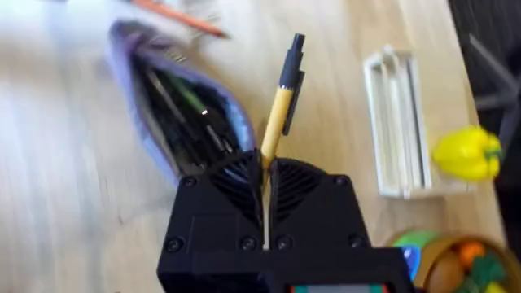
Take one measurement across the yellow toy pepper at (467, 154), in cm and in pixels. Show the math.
True span ≈ 6.0 cm
Edges: (467, 127), (467, 180)
Apparent span = 180 - 127 = 53 px
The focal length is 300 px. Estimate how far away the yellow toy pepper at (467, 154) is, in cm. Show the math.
Distance from the camera = focal length × true span / apparent span = 300 × 6.0 / 53 = 34.0 cm
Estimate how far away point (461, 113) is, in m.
0.395
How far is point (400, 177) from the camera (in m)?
0.393
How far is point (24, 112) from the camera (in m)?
0.345
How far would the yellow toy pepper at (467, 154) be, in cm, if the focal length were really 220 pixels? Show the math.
Distance from the camera = focal length × true span / apparent span = 220 × 6.0 / 53 = 24.9 cm
